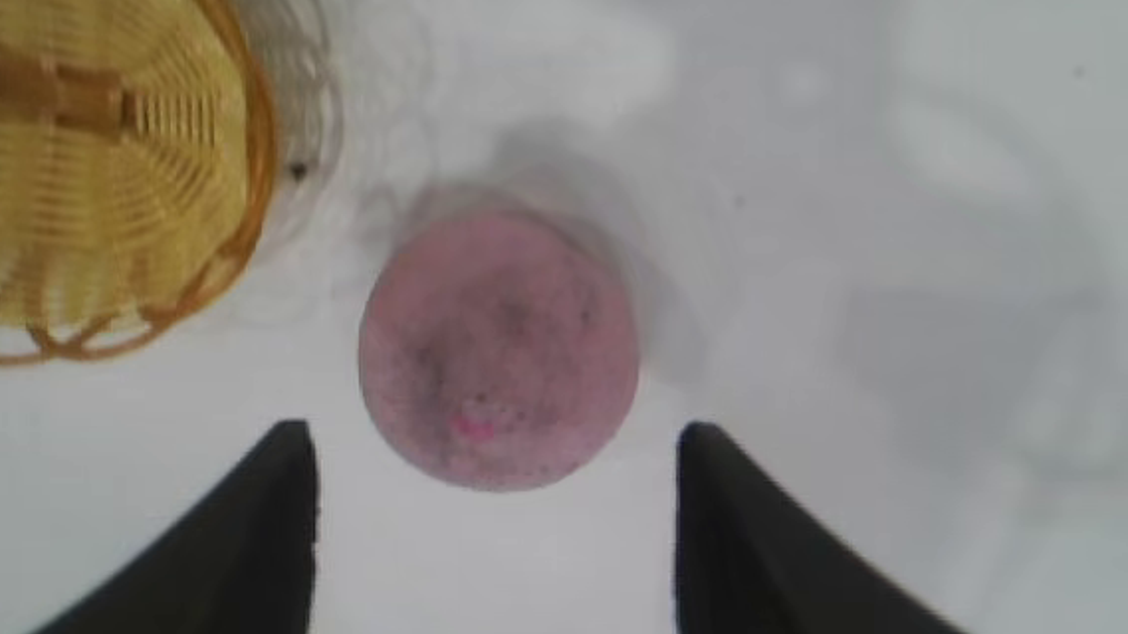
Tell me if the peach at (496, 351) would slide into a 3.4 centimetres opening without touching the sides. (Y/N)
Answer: N
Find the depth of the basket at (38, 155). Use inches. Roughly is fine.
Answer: Maybe 10 inches.
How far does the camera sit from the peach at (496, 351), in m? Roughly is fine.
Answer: Roughly 0.20 metres.
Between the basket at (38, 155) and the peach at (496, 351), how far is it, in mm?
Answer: Close to 129 millimetres.
